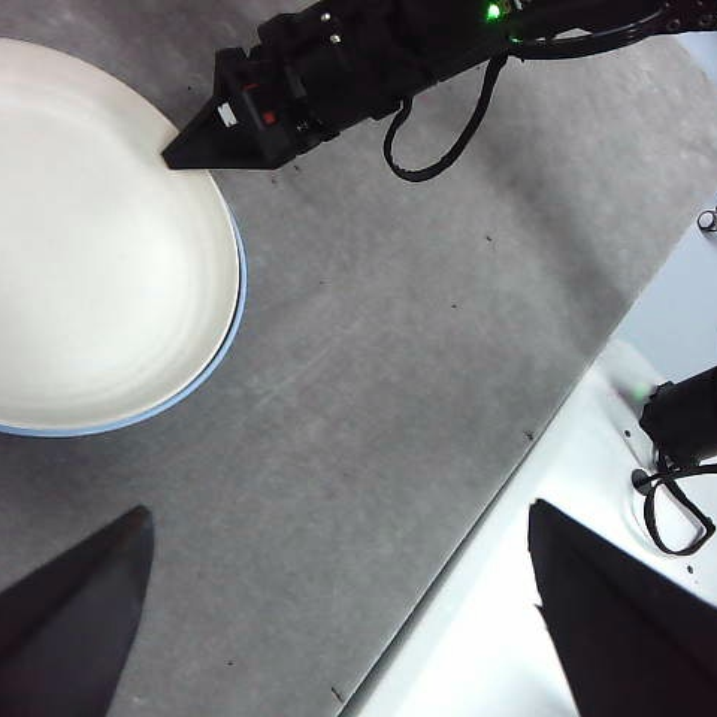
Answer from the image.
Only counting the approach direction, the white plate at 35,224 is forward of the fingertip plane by 9.2 inches.
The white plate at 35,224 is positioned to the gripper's left.
